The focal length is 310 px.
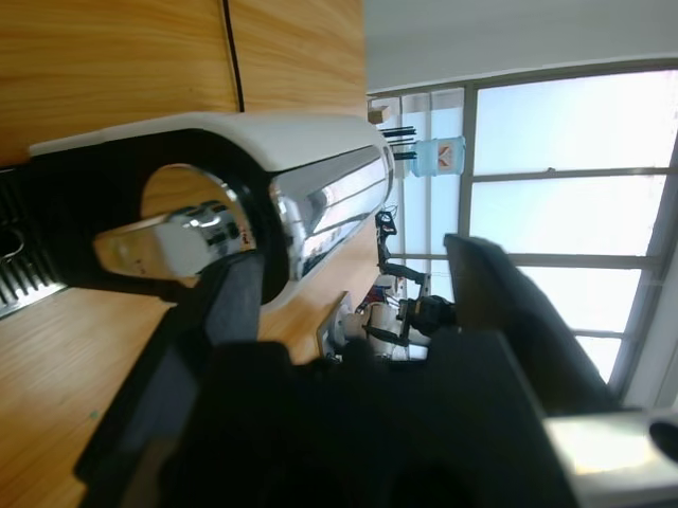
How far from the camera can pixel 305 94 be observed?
0.573 m

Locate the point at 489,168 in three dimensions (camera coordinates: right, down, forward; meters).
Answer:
(1.248, -0.919, 2.730)

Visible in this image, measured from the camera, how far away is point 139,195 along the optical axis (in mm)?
169

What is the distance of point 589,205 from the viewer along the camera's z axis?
2574 millimetres

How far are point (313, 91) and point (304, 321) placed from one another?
44.3 cm

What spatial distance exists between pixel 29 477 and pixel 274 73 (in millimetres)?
538

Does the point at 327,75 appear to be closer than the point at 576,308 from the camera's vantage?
Yes

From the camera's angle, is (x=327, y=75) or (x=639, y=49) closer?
(x=327, y=75)

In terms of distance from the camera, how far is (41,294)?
0.669 ft

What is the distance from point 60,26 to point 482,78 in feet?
9.582

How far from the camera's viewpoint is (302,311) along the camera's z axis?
609 millimetres

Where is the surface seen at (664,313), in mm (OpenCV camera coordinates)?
(2516, 310, 2427)

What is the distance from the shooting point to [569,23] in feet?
6.434

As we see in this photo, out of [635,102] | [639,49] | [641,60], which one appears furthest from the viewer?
[635,102]

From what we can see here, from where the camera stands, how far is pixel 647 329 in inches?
101.95

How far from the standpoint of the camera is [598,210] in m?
2.562

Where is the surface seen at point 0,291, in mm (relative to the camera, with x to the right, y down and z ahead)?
(-208, 10, 183)

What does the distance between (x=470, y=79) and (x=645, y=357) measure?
270.5cm

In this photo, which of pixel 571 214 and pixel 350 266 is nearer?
pixel 350 266

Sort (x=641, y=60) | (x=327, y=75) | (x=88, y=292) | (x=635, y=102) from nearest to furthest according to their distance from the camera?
(x=88, y=292) → (x=327, y=75) → (x=641, y=60) → (x=635, y=102)

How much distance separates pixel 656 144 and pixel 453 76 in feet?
5.176

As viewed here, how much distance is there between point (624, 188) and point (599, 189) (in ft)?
0.558

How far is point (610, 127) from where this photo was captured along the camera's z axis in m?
2.323
